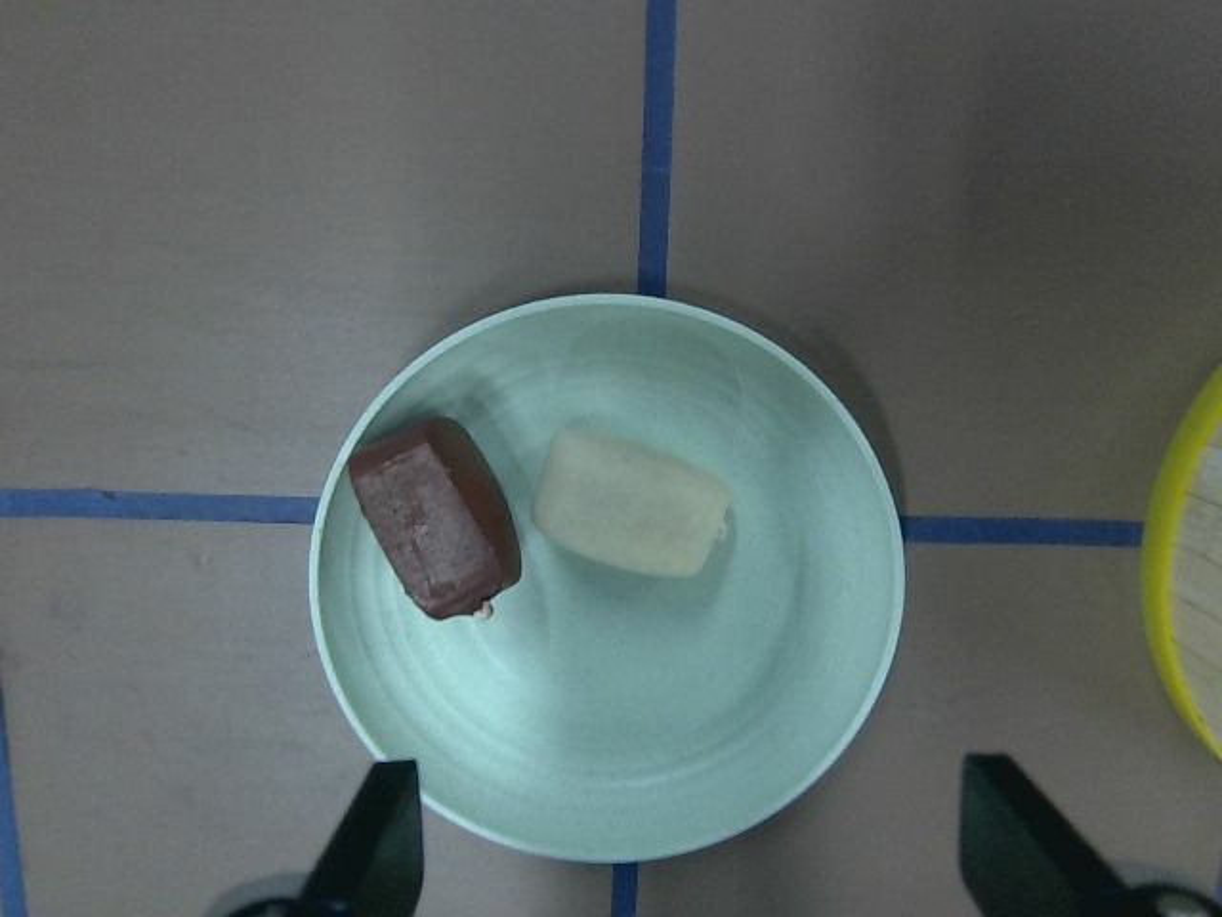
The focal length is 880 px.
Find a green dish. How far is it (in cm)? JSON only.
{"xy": [625, 717], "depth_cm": 32.7}
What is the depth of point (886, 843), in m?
0.341
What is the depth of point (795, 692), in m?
0.318
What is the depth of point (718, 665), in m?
0.323
